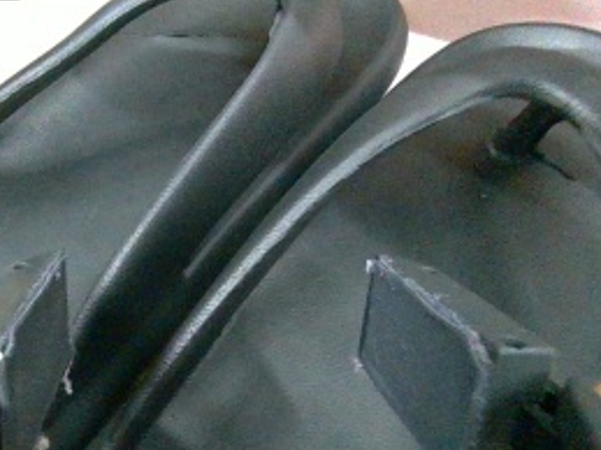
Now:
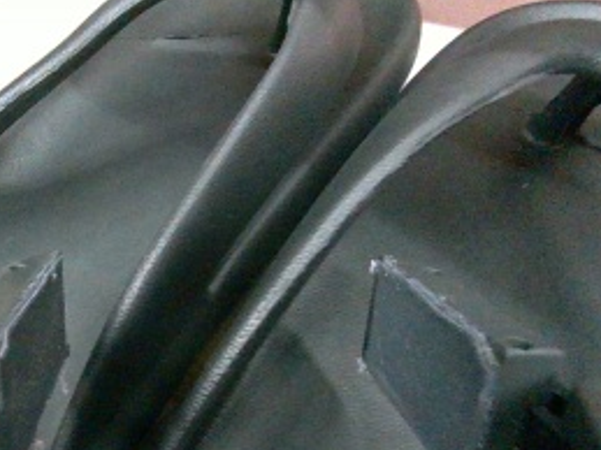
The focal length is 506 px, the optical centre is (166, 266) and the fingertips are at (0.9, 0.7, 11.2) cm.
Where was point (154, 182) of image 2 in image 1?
[144, 172]
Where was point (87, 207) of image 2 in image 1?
[80, 192]
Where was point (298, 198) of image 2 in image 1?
[271, 194]
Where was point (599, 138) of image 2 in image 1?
[556, 155]
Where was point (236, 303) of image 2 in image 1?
[204, 288]
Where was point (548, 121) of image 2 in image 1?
[512, 137]
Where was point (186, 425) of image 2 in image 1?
[150, 389]
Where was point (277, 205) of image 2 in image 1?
[253, 200]
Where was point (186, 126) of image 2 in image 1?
[179, 121]
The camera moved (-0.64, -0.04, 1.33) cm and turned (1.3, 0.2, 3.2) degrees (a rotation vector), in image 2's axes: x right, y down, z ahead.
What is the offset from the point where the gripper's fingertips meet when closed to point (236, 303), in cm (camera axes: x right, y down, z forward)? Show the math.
Same point in image 1: (204, 288)
Lens distortion: small
Corrected for the turn = (204, 288) rotated by (-1.3, -0.2, -3.2) degrees = (204, 297)
Parallax in x = 204 − 236 = -32 px
Pixels from centre = 204 − 166 = 38 px
Depth = (focal length × move right − pixels from centre × move ahead) / parallax = (506 × (-0.64) − 38 × 1.33) / (-32) = (-323.84 − 50.54) / (-32) = -374.38 / (-32) = 11.7 cm
Right of the camera = (x − centre x) × depth / focal length = (236 − 166) × 11.7 / 506 = 1.6 cm
Down from the camera = (y − centre y) × depth / focal length = (303 − 266) × 11.7 / 506 = 0.9 cm
Offset = (right, down, depth) − fingertips = (1.6, 0.9, 11.7) − (0.9, 0.7, 11.2) = (0.7, 0.2, 0.5) cm
Is that point where the fingertips would close? yes
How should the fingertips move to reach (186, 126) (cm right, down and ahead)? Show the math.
Same point in image 1: (179, 121)
Lens distortion: small
Corrected for the turn = (179, 121) rotated by (-1.3, -0.2, -3.2) degrees = (169, 133)
Parallax in x = 169 − 186 = -17 px
Pixels from centre = 169 − 166 = 3 px
Depth = (focal length × move right − pixels from centre × move ahead) / parallax = (506 × (-0.64) − 3 × 1.33) / (-17) = (-323.84 − 3.99) / (-17) = -327.83 / (-17) = 19.3 cm
Right of the camera = (x − centre x) × depth / focal length = (186 − 166) × 19.3 / 506 = 0.8 cm
Down from the camera = (y − centre y) × depth / focal length = (126 − 266) × 19.3 / 506 = -5.3 cm
Offset = (right, down, depth) − fingertips = (0.8, -5.3, 19.3) − (0.9, 0.7, 11.2) = (-0.1, -6.0, 8.1) cm
Is that point where the fingertips would close? no
